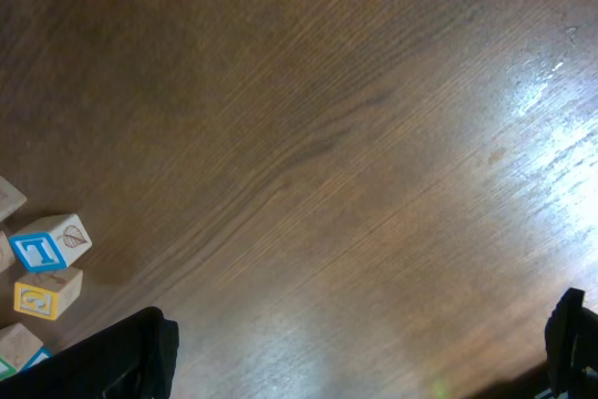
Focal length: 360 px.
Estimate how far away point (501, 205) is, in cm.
28.4
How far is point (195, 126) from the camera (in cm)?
25.1
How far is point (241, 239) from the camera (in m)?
0.290
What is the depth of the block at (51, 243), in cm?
27.5
